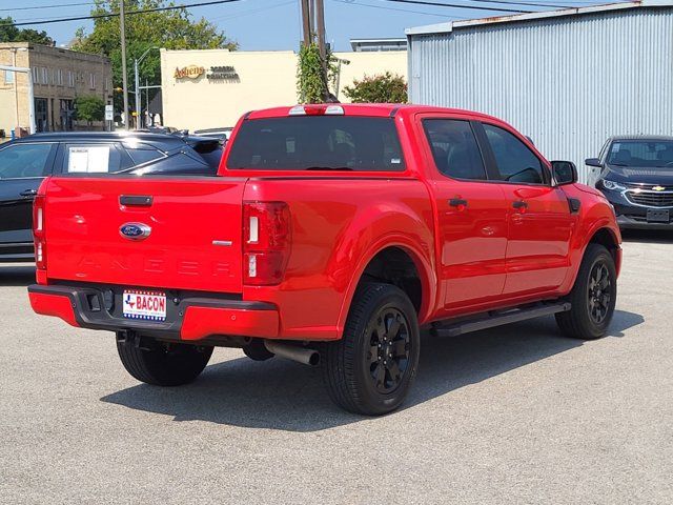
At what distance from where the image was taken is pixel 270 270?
5.80 m

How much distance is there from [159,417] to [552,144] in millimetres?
21876

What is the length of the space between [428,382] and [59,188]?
280 centimetres

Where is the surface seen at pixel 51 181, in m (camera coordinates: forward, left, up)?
(6.55, 1.69, 0.42)

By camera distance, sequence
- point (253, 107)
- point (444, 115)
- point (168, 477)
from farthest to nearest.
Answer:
point (253, 107)
point (444, 115)
point (168, 477)

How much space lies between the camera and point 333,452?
19.0ft

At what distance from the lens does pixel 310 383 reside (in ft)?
24.8

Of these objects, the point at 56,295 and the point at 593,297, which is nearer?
the point at 56,295

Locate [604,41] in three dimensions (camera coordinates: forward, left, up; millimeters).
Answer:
(26375, -6400, 5042)

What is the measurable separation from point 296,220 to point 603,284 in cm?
428

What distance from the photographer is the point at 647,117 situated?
26234mm

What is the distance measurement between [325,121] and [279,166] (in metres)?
0.46

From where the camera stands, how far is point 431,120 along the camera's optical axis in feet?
25.1

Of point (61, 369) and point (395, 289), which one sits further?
point (61, 369)

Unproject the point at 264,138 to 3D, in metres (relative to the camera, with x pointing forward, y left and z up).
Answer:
(7.93, 0.52, 0.82)

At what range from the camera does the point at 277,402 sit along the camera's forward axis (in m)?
6.98

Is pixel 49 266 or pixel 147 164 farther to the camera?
pixel 147 164

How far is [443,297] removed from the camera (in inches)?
286

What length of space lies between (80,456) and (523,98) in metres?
23.1

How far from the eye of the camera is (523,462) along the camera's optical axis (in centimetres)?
559

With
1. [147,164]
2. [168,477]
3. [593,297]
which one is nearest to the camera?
[168,477]

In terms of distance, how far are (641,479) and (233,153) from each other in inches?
157

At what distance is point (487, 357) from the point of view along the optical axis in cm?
851
